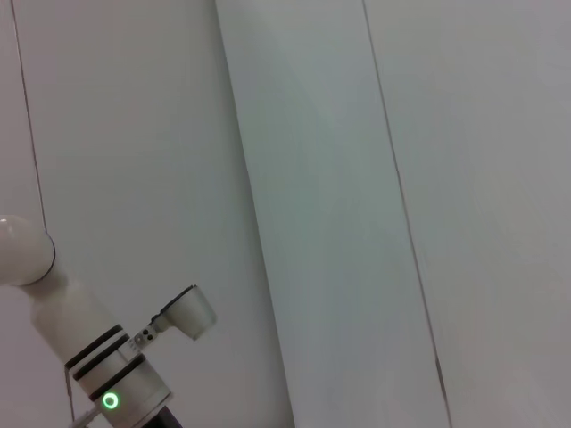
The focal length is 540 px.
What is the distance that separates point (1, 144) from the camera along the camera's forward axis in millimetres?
865

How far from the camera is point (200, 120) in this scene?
1.022 meters

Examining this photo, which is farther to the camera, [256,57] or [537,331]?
[256,57]

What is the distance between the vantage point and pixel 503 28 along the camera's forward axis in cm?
53.2

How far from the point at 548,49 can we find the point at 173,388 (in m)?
0.755

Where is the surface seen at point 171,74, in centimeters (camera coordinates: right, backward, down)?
(-22.3, -101.1, -26.3)

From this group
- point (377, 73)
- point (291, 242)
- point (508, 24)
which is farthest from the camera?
point (291, 242)

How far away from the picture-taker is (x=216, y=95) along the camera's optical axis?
1045mm

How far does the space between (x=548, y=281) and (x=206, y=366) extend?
0.620 m

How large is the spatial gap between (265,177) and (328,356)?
33.0 centimetres

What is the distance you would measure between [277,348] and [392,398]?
325mm

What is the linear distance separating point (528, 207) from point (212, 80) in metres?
0.690

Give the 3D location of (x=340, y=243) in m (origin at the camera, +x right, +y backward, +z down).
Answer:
(0.072, -0.800, 0.042)

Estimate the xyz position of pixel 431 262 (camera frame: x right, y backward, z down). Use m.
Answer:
(0.167, -0.649, 0.057)

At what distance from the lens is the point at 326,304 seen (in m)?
0.848

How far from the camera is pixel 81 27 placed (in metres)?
0.950

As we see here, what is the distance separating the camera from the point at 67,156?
35.71 inches

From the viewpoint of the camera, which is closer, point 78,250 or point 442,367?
point 442,367

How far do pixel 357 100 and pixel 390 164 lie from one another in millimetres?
107

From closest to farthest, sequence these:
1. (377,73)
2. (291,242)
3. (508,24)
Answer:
(508,24) < (377,73) < (291,242)

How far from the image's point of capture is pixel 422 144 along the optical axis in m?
0.640

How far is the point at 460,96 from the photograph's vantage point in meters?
0.585

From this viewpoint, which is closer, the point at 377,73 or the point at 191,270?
the point at 377,73
